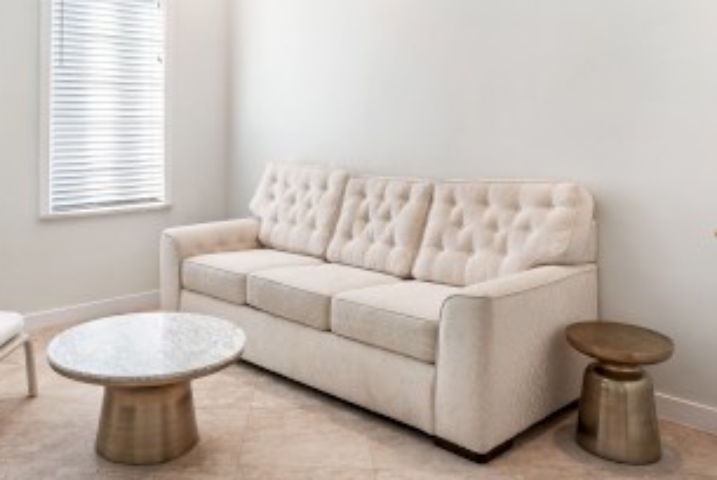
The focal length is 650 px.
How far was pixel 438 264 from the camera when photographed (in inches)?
135

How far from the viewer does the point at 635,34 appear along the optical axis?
3.06 meters

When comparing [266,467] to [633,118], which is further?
[633,118]

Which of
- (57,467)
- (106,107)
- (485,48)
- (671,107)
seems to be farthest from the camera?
(106,107)

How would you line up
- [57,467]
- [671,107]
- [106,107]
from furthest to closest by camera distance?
[106,107]
[671,107]
[57,467]

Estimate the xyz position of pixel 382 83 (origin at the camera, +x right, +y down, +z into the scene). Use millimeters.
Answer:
(136, -985, 4038)

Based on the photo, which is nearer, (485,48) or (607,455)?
(607,455)

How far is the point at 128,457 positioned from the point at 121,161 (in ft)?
8.08

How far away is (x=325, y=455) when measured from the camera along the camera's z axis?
8.89 feet

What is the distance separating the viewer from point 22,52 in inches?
148

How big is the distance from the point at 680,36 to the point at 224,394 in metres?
2.65

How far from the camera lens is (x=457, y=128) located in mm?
3737

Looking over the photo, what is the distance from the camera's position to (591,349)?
2.75 meters

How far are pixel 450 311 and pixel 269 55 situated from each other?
278 cm

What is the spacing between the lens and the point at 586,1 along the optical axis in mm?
3183

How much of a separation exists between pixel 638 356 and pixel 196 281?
2270 mm

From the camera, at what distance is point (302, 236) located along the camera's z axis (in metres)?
4.04

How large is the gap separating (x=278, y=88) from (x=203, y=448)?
2.75 m

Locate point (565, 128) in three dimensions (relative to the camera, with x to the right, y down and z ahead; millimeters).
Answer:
(1003, -567, 3335)

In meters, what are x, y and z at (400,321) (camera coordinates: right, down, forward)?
(0.16, 0.33, 2.84)

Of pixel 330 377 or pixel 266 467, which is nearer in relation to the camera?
pixel 266 467

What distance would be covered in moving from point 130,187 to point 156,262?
59 centimetres

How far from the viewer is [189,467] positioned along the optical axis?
8.35 feet
